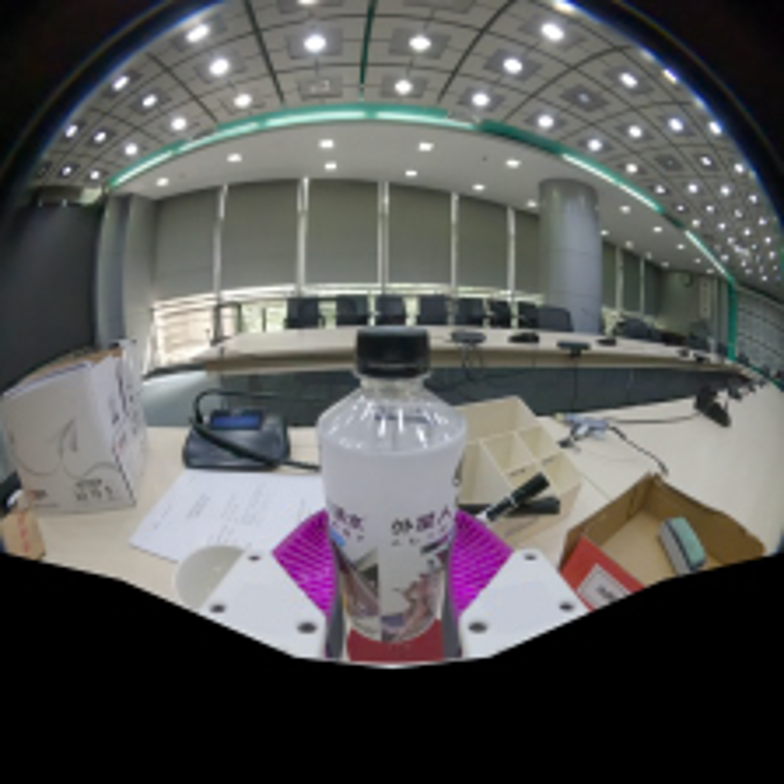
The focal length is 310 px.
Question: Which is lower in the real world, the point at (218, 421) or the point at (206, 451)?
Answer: point at (206, 451)

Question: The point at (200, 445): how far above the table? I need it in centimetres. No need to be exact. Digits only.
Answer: 3

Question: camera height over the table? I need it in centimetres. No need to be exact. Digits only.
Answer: 27

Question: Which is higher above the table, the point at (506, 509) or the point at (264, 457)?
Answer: point at (506, 509)

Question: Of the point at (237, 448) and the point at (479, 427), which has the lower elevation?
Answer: point at (237, 448)

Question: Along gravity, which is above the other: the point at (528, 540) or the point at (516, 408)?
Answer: point at (516, 408)

